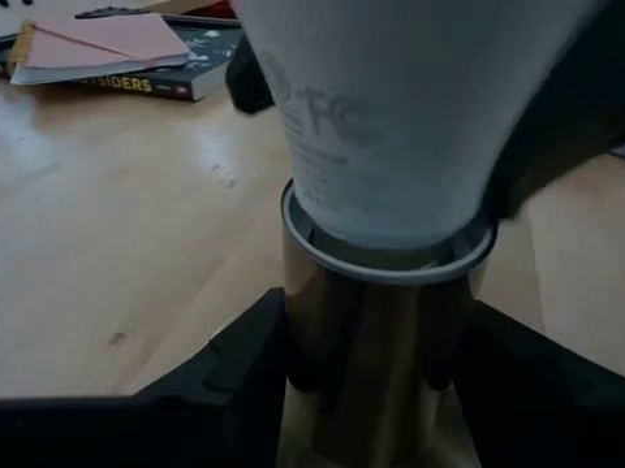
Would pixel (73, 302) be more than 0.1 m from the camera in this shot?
yes
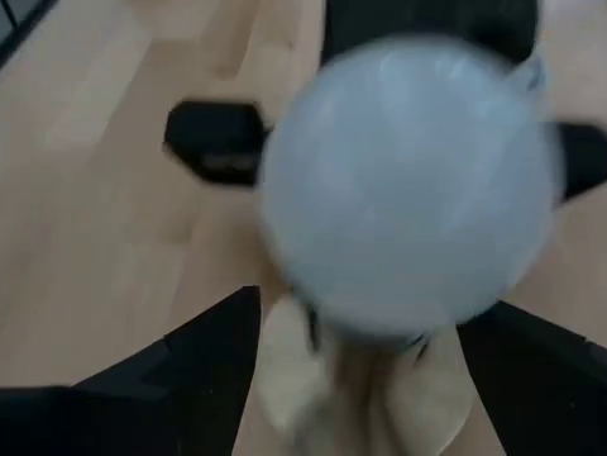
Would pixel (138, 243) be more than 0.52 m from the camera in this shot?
no
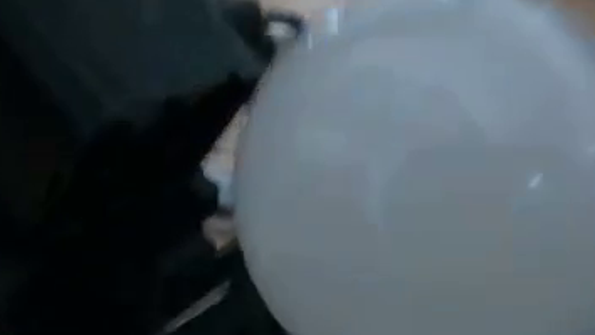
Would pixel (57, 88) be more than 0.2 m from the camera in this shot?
no
